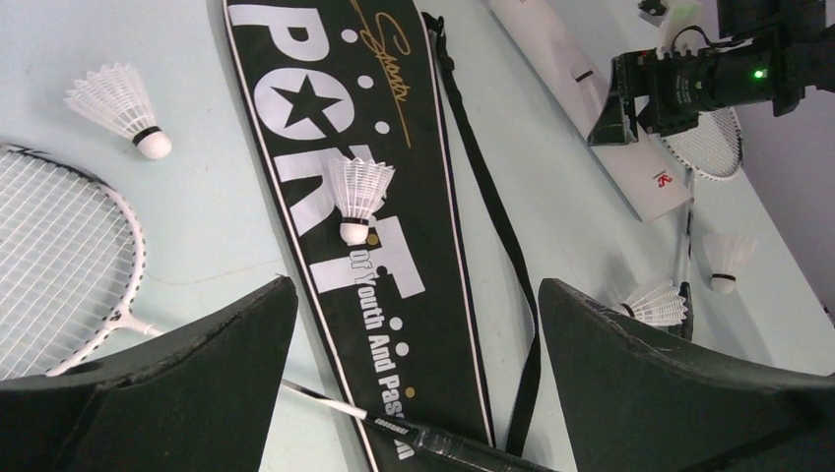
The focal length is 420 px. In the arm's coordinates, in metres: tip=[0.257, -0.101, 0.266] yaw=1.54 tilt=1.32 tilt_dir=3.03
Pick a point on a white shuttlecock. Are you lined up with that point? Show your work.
White shuttlecock: at (108, 97)
Where the gripper would land if lowered vertically: (326, 369)
Gap right in the image ≈ -0.205 m
Gap up in the image ≈ 0.207 m
Image right, in the arm's axes = (cos(yaw), sin(yaw)) = (cos(1.54), sin(1.54)) = (0.031, 1.000)
Image up, in the arm's axes = (-sin(yaw), cos(yaw)) = (-1.000, 0.031)
Move = gap right * image right + gap up * image up = -0.205 * (0.031, 1.000) + 0.207 * (-1.000, 0.031) = (-0.213, -0.199) m
New position = tip + move = (0.257, -0.101) + (-0.213, -0.199) = (0.044, -0.300) m
Distance to move = sqrt((-0.213)^2 + (-0.199)^2) = 0.291 m
Lined up (within 0.02 m)? 0.291 >= 0.02, so no
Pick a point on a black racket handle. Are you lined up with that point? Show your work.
Black racket handle: at (456, 449)
Where the gripper would land if lowered vertically: (326, 369)
Gap right in the image ≈ 0.110 m
Gap up in the image ≈ -0.064 m
Image right, in the arm's axes = (cos(yaw), sin(yaw)) = (cos(1.54), sin(1.54)) = (0.031, 1.000)
Image up, in the arm's axes = (-sin(yaw), cos(yaw)) = (-1.000, 0.031)
Move = gap right * image right + gap up * image up = 0.110 * (0.031, 1.000) + (-0.064) * (-1.000, 0.031) = (0.067, 0.108) m
New position = tip + move = (0.257, -0.101) + (0.067, 0.108) = (0.324, 0.007) m
Distance to move = sqrt(0.067^2 + 0.108^2) = 0.127 m
Lined up (within 0.02 m)? 0.127 >= 0.02, so no
